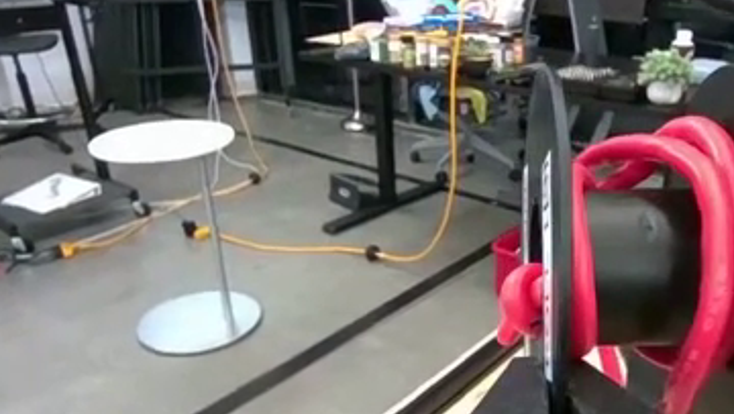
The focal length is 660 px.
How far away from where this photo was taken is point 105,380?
210.1cm

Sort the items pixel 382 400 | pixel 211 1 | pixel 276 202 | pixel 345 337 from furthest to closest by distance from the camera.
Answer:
pixel 211 1, pixel 276 202, pixel 345 337, pixel 382 400

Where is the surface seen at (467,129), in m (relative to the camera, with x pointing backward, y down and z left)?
(-3.687, -0.426, -0.571)

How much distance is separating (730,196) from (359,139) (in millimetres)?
4317

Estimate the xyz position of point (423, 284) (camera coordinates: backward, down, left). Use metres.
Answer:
(-2.561, 0.304, -0.224)

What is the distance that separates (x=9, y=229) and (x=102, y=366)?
1.190m

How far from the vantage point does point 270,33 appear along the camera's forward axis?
5.295 metres

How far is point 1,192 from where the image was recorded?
3.490 meters

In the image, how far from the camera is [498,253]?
2521 mm

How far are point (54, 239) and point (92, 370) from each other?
112.4cm

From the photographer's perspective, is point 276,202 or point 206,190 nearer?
point 206,190

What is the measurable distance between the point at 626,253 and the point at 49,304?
9.083ft

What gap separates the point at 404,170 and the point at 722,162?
142.32 inches

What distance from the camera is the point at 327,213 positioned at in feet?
10.842

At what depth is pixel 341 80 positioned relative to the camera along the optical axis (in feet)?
16.564

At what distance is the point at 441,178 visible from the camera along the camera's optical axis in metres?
3.585

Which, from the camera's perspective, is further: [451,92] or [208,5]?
[208,5]

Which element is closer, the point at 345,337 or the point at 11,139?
the point at 345,337

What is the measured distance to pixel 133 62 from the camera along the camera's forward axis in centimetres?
468.5

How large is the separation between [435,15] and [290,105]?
290.2 cm

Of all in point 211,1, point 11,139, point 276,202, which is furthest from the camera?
point 211,1

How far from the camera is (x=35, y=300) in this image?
2.630 meters

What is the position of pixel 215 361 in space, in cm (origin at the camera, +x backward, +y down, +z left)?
(-215.2, 49.6, 47.3)
